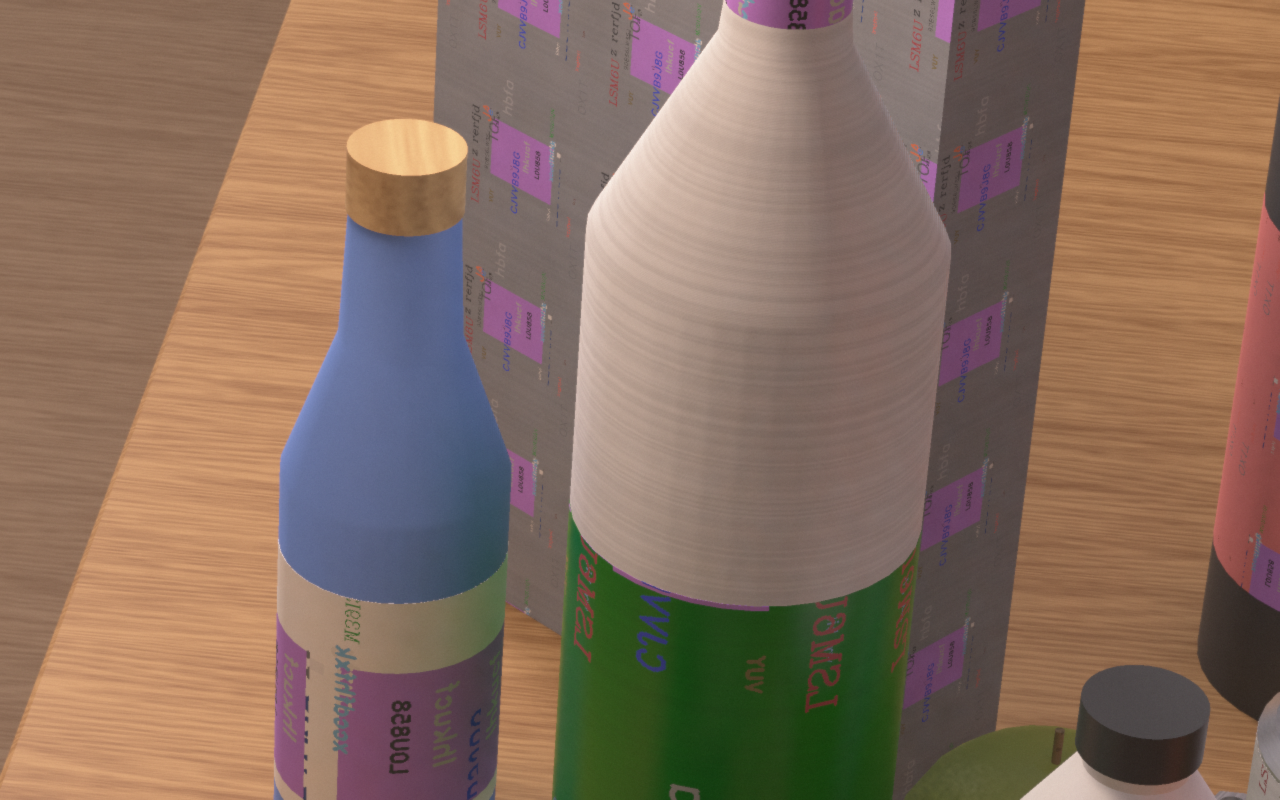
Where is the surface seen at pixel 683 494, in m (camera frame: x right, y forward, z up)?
(0.010, 1.035, -0.023)

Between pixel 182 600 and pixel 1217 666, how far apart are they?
311mm

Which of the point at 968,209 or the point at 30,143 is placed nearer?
the point at 968,209

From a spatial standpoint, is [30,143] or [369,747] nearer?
[369,747]

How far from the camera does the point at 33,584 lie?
8.746ft

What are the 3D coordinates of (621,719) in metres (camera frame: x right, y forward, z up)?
(-0.005, 1.077, -0.079)

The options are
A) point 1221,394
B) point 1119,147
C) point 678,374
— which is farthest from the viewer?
point 1119,147

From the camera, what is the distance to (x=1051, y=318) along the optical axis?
149.0 centimetres

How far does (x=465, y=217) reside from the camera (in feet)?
4.170

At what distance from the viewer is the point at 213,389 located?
1.417 m

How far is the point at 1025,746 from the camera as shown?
1.140 m

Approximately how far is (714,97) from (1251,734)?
361 mm

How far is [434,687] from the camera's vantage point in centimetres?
112.7

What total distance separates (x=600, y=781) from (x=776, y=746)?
5.0cm

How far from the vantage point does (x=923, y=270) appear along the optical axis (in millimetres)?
1025

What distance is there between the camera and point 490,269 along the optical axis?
1271 mm

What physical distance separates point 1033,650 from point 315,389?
300mm
